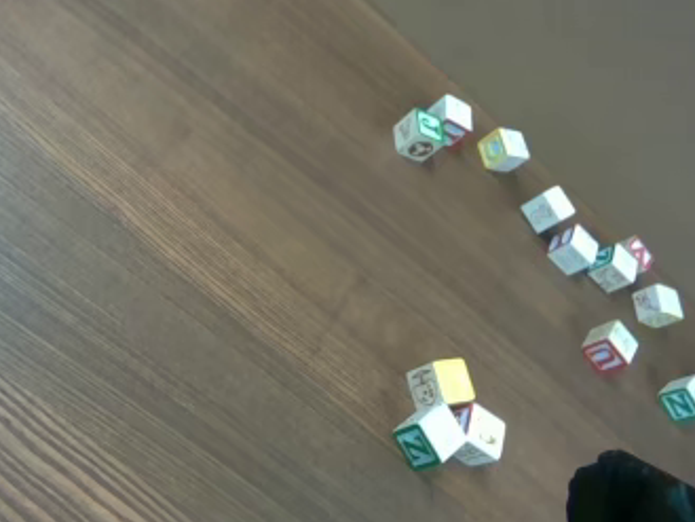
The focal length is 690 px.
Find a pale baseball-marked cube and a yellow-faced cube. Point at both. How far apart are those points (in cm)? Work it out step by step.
Pale baseball-marked cube: pixel (427, 436), depth ~ 44.0 cm
Yellow-faced cube: pixel (438, 381), depth ~ 46.5 cm
Offset across the image ~ 3.3 cm
Depth offset = 46.5 - 44.0 = 2.5 cm
Straight-line distance = sqrt(offset across the image**2 + depth offset**2) = sqrt(3.3**2 + 2.5**2) = 4.1 cm
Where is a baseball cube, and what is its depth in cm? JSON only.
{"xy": [611, 345], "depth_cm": 58.1}
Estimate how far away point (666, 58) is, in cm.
58.7
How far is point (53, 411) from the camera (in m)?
0.36
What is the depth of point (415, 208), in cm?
57.3
